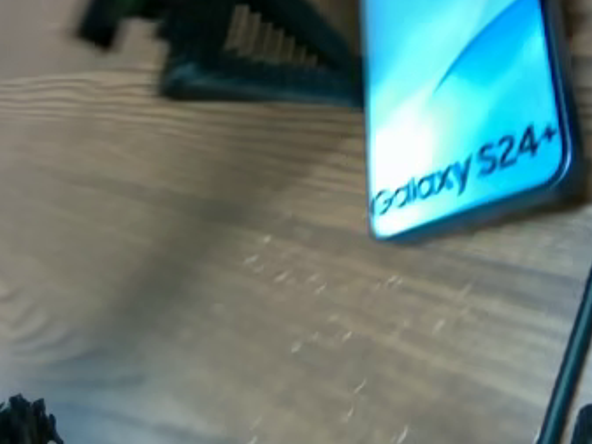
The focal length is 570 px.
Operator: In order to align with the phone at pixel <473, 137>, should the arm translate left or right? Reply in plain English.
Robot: From the hand's current position, the phone at pixel <473, 137> is to the right.
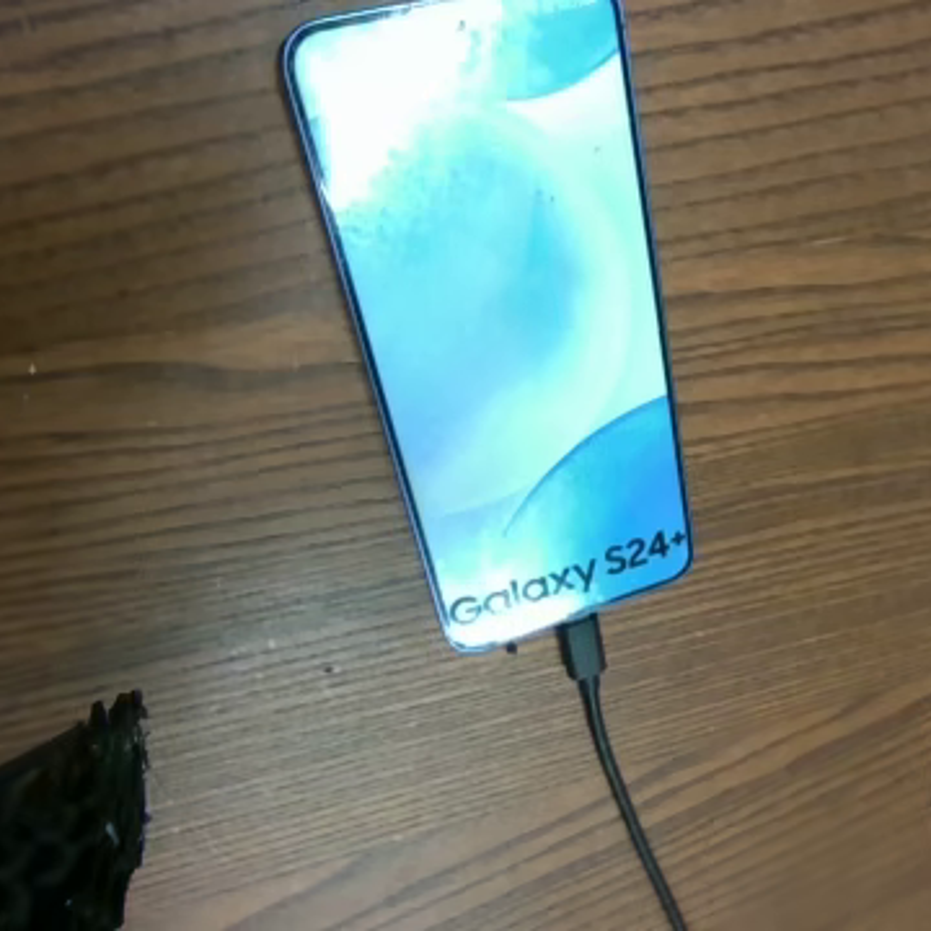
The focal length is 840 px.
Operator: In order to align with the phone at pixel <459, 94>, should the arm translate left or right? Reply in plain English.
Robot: From the hand's current position, the phone at pixel <459, 94> is to the left.
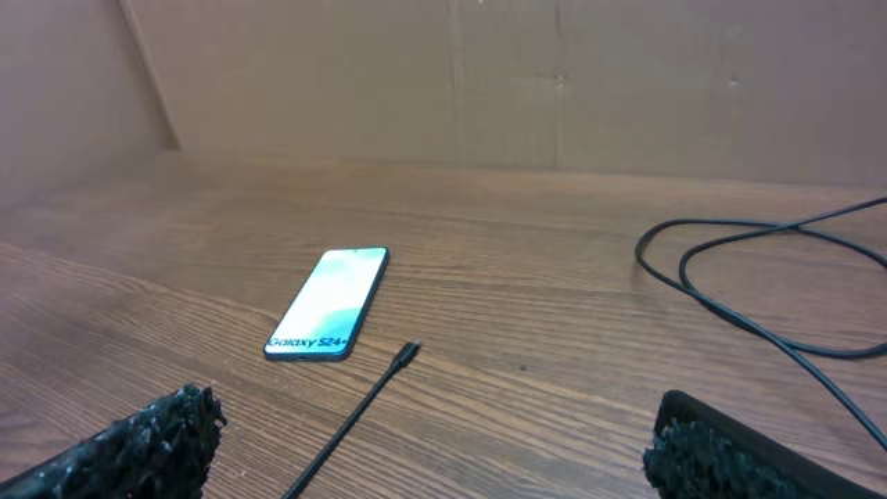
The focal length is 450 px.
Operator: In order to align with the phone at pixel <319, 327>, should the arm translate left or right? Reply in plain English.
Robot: From the hand's current position, the phone at pixel <319, 327> is to the left.
